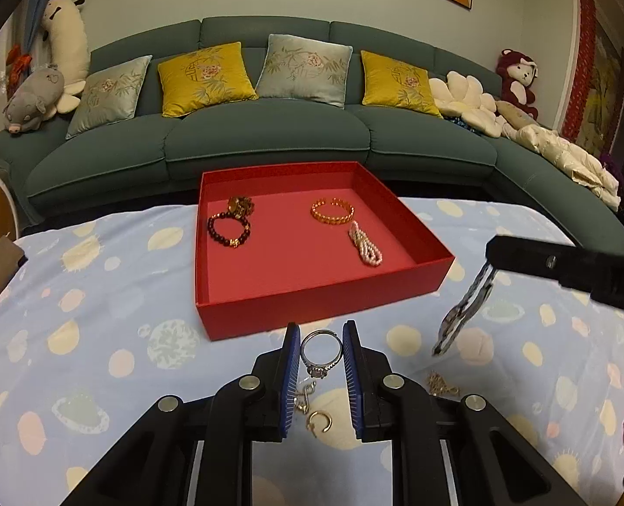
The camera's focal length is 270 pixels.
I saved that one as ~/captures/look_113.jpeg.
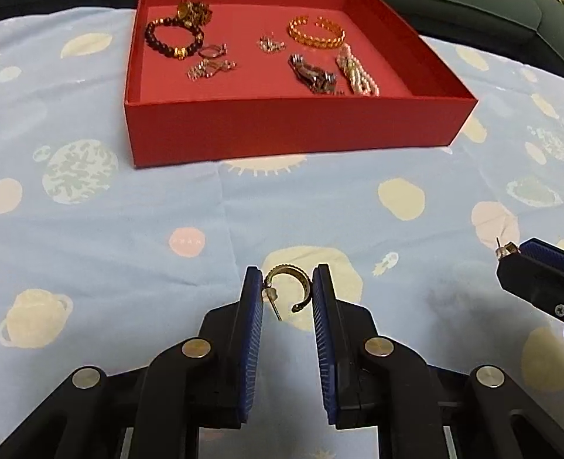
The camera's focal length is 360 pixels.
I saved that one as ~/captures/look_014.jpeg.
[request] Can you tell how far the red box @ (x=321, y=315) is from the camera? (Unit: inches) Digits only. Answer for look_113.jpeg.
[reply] 9.1
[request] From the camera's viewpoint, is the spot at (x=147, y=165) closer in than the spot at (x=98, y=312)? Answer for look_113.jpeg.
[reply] no
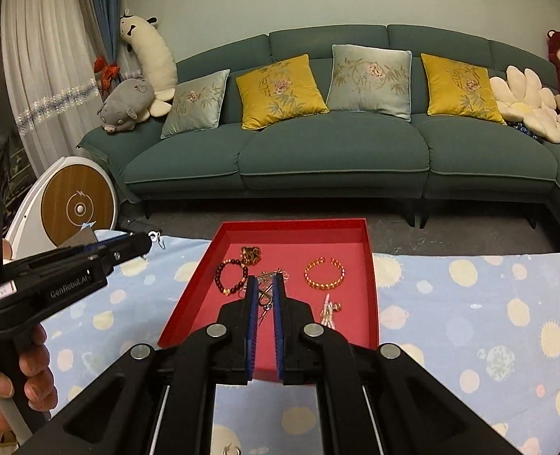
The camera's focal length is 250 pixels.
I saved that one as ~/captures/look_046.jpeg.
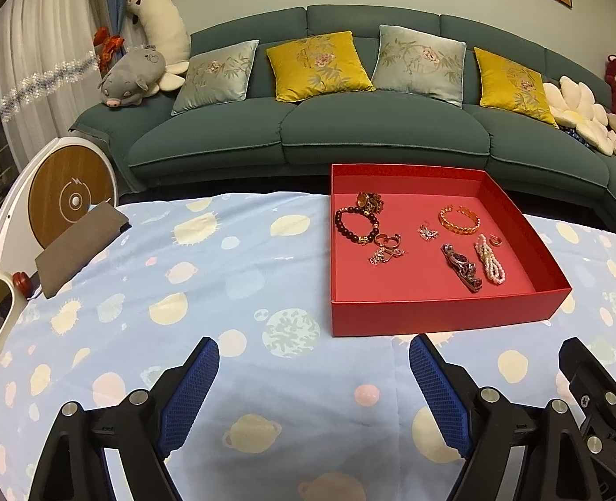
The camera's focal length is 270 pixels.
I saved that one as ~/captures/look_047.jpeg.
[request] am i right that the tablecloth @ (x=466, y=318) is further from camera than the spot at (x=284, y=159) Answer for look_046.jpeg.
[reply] no
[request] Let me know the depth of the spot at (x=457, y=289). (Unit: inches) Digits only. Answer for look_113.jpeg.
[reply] 10.9
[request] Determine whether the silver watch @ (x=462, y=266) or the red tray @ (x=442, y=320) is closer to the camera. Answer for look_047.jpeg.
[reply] red tray
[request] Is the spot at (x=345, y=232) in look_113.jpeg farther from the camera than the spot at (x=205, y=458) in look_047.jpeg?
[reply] yes
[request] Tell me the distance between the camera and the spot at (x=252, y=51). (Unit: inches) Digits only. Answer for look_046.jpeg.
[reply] 48.0
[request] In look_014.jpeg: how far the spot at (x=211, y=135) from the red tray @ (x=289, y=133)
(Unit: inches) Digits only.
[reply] 1.9
